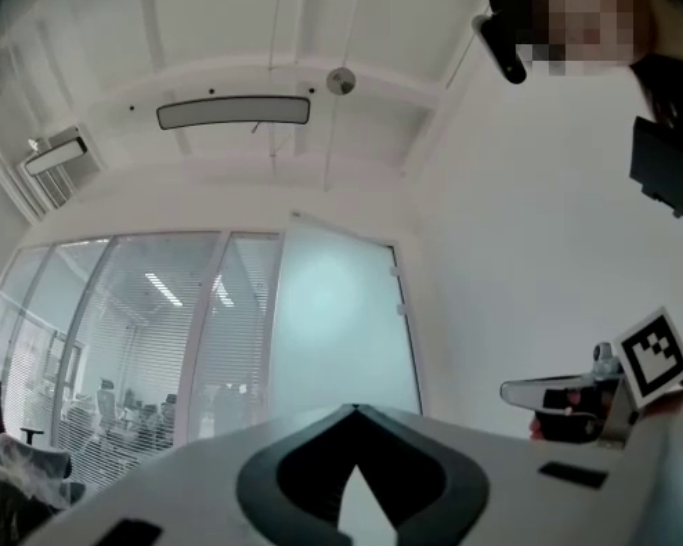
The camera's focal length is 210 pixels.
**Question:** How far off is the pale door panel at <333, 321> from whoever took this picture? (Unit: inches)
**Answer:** About 51.8 in from the camera.

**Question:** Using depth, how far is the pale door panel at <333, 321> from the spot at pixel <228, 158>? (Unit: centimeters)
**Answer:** Roughly 234.0 cm.

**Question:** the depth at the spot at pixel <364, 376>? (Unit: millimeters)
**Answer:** Looks like 1134 mm.

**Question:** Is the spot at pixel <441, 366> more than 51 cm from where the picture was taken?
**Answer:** yes

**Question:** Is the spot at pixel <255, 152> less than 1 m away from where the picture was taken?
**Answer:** no

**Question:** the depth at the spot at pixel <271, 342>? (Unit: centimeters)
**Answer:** That's 115.3 cm.

